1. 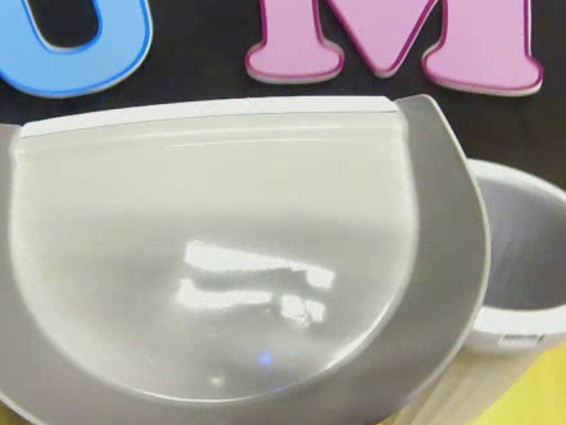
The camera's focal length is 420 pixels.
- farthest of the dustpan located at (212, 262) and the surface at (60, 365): dustpan located at (212, 262)
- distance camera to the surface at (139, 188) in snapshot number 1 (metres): 0.15
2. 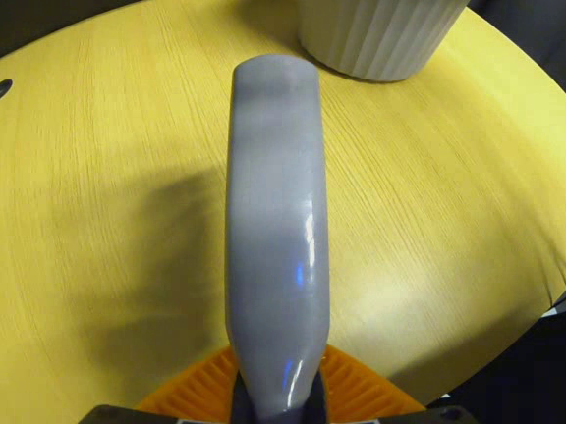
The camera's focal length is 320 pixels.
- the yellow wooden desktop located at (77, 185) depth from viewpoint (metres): 0.26
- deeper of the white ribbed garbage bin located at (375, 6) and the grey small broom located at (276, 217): white ribbed garbage bin
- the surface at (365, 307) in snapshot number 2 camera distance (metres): 0.24
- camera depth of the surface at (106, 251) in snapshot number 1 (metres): 0.14
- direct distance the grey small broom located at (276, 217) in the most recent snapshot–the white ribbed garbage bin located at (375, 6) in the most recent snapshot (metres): 0.26
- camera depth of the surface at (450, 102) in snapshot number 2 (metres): 0.33
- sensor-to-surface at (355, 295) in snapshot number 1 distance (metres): 0.14
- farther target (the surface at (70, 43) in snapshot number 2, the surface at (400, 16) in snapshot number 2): surface at (70, 43) in snapshot number 2
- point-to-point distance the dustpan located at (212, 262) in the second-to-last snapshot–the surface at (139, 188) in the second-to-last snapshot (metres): 0.04
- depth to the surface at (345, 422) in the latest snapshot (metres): 0.08
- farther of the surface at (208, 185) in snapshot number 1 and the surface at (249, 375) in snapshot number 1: surface at (208, 185) in snapshot number 1
